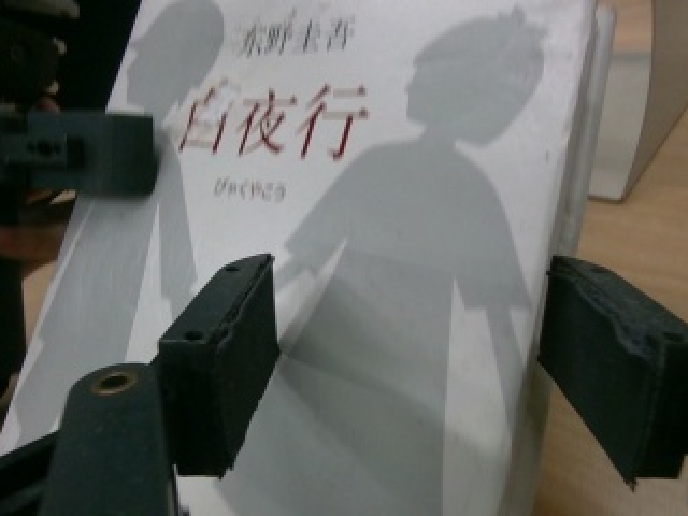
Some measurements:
Operator: What's the 3D distance the spot at (495, 388) to the spot at (226, 244)? Use centimeters.
Robot: 7.1 centimetres
Operator: For the spot at (495, 388) and the spot at (155, 20), which is farther from the camera?
Robot: the spot at (155, 20)
Operator: camera to the spot at (534, 252) distance pls
Use centimeters.
Robot: 8.3 centimetres
Operator: Identify the one closer to the camera: the spot at (624, 110) or the spot at (226, 244).
Robot: the spot at (226, 244)
Operator: Has the spot at (220, 46) got more than 6 centimetres of space between it and the camera? Return a boolean.
Robot: true
Operator: Work out how far the spot at (334, 411) is from the camera's viewpoint. Use centimeters.
Robot: 9.2 centimetres
Operator: What's the as-the-crow-flies distance from the spot at (220, 46) to the spot at (155, 20)? Use centimeters.
Robot: 3.7 centimetres
